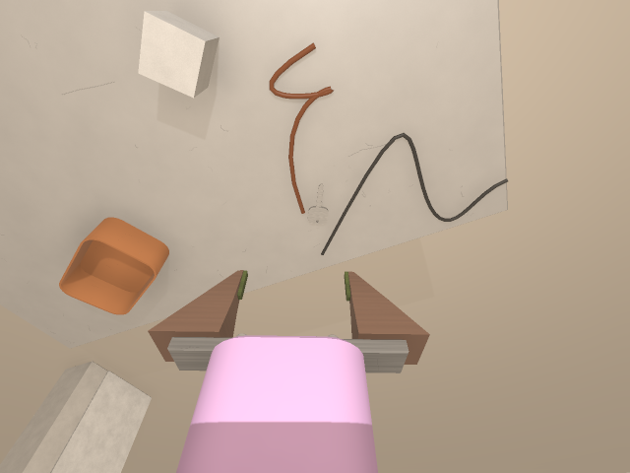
The gap from the gripper tips to the tray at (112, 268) is around 362mm.
The side-to-side move that centers the gripper on the cube is 95mm to the left.
For the fingertips to be even with the cube, the arm must advance 147mm.
I need to move sideways to line up with the point at (37, 65), and the move is 237mm to the left.
Relative to the jaws, the side-to-side position of the point at (398, 168) is 100mm to the right.
